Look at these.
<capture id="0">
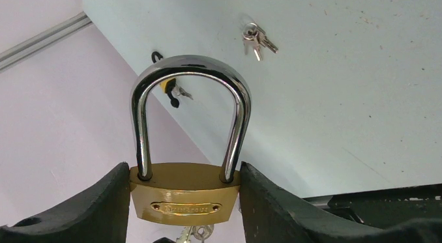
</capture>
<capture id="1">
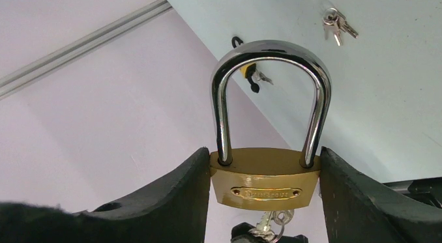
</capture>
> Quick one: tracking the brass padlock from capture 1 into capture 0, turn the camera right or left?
Left
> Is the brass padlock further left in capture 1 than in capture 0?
No
